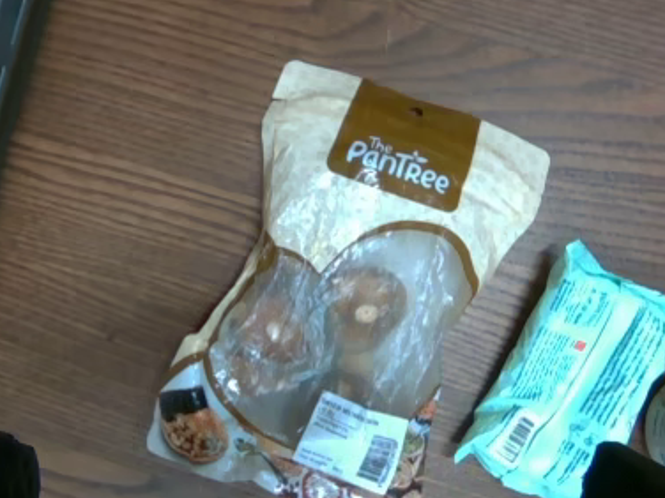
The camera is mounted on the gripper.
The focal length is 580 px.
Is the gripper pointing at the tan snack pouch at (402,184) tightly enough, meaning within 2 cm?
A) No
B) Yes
A)

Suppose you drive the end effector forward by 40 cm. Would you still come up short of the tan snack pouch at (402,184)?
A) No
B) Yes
A)

